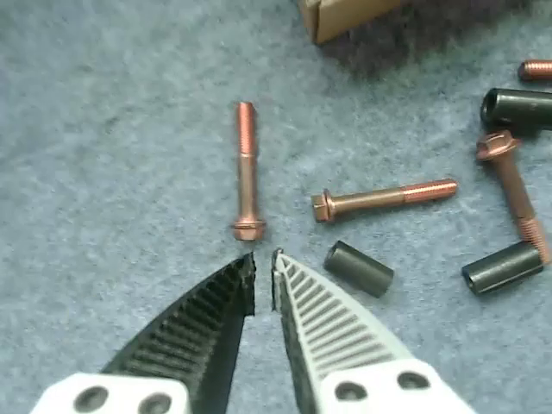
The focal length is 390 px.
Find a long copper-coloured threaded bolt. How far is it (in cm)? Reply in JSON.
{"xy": [326, 206], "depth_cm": 19.9}
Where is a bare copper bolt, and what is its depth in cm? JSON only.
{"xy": [247, 226], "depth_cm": 20.3}
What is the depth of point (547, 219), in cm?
20.4
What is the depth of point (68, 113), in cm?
21.9
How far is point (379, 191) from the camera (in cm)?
20.3
